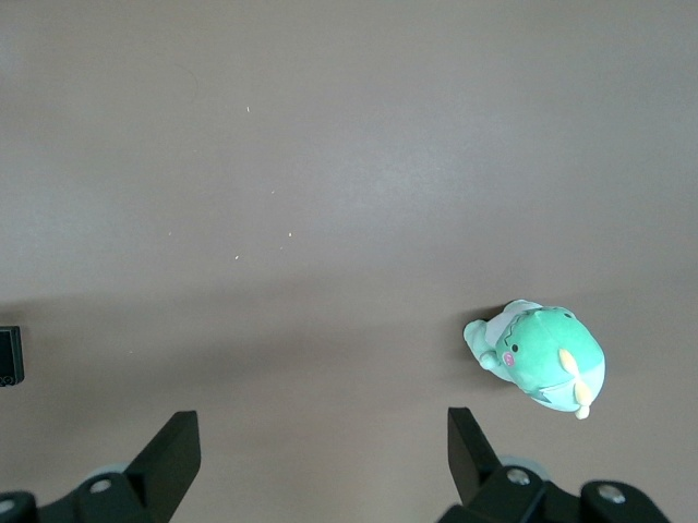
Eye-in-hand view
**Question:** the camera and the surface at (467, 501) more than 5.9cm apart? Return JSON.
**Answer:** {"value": true}

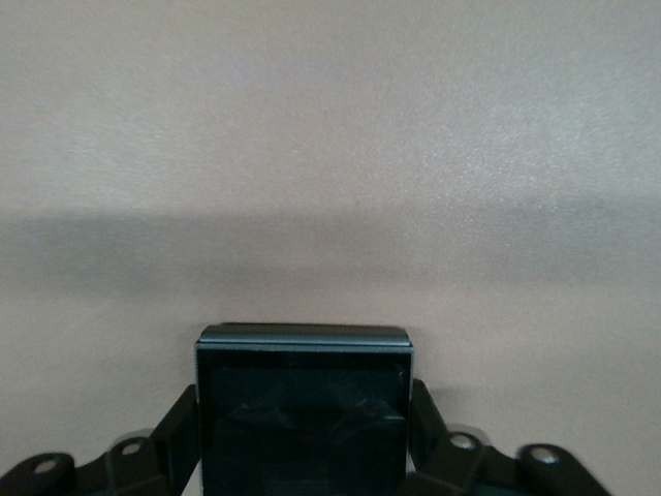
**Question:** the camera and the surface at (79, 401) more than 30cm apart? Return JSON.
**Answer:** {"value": false}

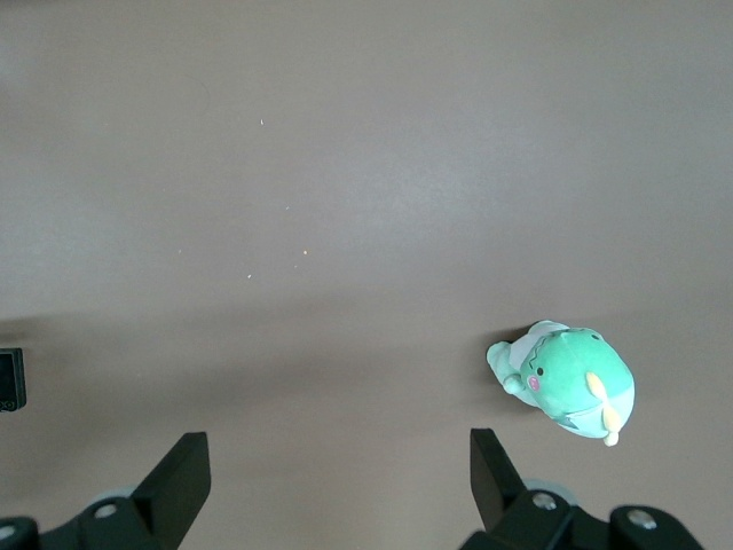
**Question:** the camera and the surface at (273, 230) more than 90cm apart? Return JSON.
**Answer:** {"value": false}

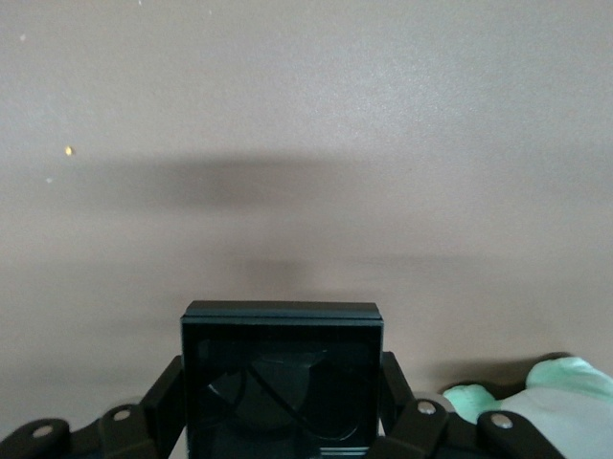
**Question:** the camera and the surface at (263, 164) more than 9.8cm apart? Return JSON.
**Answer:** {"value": true}

